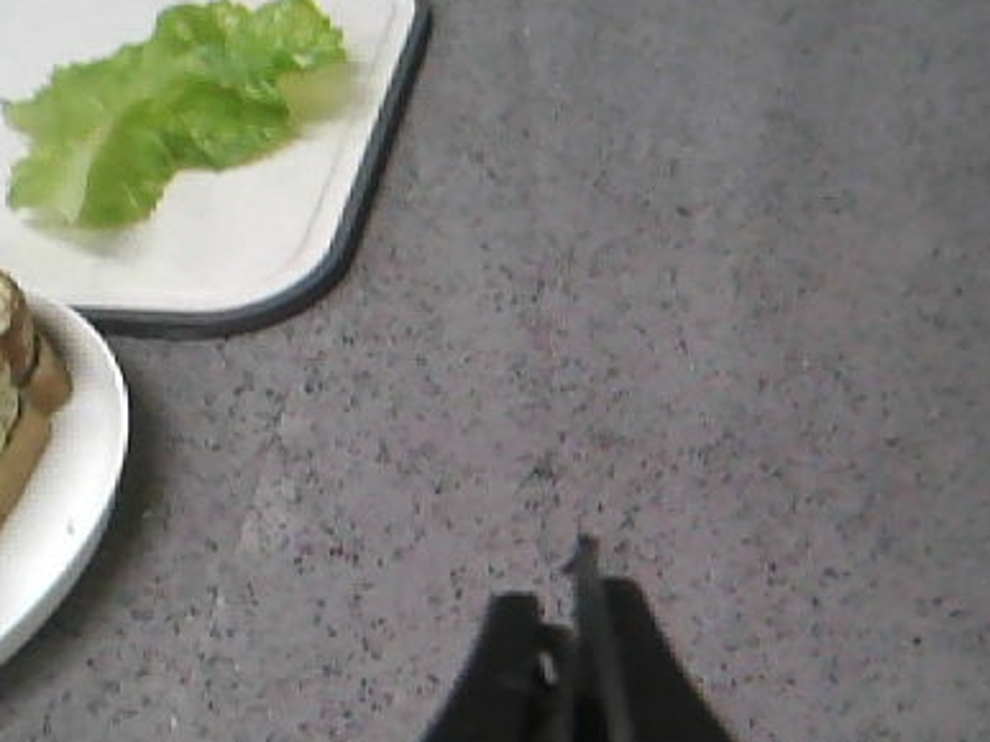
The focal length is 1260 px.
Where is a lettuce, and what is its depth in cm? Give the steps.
Pixel: (213, 90)
Edge pixels: (7, 190), (332, 21)
Apparent span = √((332 − 7)² + (190 − 21)²) = 366 px
True span ≈ 14.0 cm
Distance from the camera = focal length × true span ÷ apparent span = 1260 × 14.0 ÷ 366 = 48.2 cm
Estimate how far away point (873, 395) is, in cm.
39.0
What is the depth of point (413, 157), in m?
0.488
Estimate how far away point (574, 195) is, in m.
0.468
